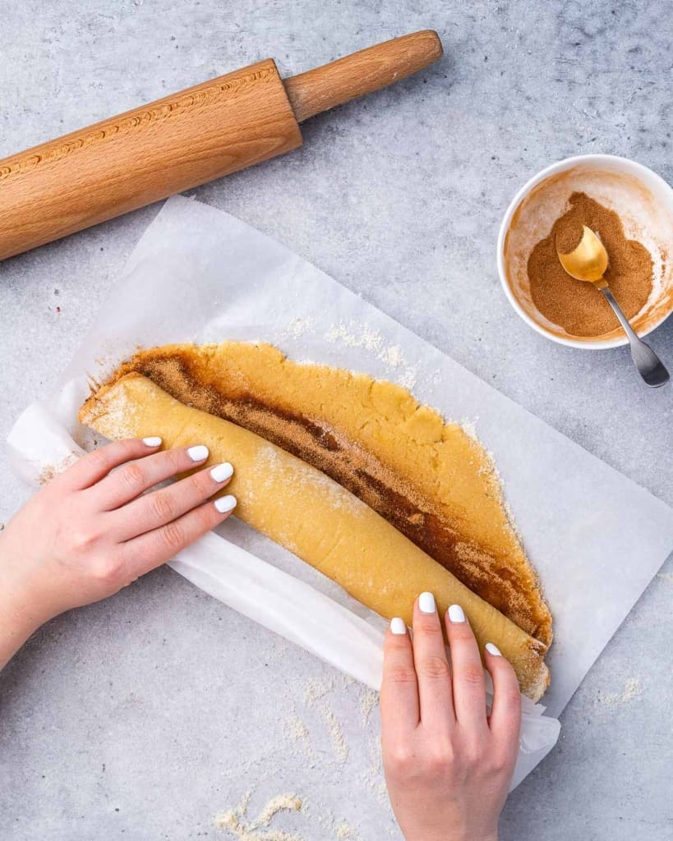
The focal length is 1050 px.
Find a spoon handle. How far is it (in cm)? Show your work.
Position in the image: (639, 348)
Edge pixels: (603, 287), (661, 384)
Size in the image = √((661 − 603)² + (384 − 287)²) = 113 px
Physical size ≈ 7.0 cm
Depth = focal length × physical size / size in the image = 1050 × 7.0 / 113 = 65.0 cm
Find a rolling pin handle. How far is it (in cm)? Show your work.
Position in the image: (361, 73)
Edge pixels: (290, 102), (440, 41)
Size in the image = √((440 − 290)² + (102 − 41)²) = 162 px
Physical size ≈ 10.3 cm
Depth = focal length × physical size / size in the image = 1050 × 10.3 / 162 = 66.8 cm
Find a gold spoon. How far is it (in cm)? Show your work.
Position in the image: (593, 273)
Edge pixels: (583, 226), (661, 384)
Size in the image = √((661 − 583)² + (384 − 226)²) = 176 px
Physical size ≈ 11.1 cm
Depth = focal length × physical size / size in the image = 1050 × 11.1 / 176 = 66.2 cm
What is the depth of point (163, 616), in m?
0.699
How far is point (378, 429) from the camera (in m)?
0.693
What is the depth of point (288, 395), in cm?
69.5
